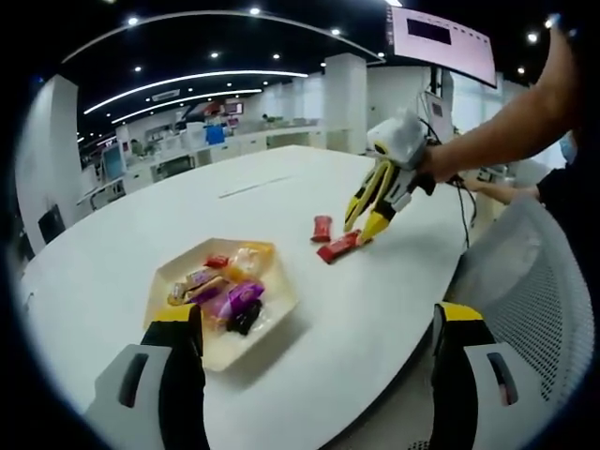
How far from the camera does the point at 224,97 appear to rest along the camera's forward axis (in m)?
5.410

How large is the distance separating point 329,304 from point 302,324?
44mm

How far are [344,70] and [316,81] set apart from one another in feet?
4.835

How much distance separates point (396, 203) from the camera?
0.272 meters

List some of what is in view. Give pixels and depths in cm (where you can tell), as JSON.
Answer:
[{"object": "tray", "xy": [159, 282], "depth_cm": 21.7}, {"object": "grey mesh chair", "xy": [534, 282]}, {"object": "red bar", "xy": [339, 246], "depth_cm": 31.5}]

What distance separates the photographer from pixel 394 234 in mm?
361

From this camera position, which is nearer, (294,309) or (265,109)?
(294,309)

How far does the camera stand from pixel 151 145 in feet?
12.629

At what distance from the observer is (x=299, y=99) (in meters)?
5.376

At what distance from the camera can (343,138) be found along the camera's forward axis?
13.605 feet

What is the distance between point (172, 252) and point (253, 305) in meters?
0.236

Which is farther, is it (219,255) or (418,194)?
(418,194)

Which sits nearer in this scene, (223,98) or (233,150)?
(233,150)

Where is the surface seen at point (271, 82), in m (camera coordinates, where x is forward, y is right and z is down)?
(5.467, -1.432, -4.904)

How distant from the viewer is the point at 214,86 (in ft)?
15.754

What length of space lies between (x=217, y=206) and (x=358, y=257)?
0.392 m

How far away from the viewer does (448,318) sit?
0.074 metres

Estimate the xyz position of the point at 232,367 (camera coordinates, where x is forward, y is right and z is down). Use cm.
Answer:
(15.3, -8.4, 15.0)
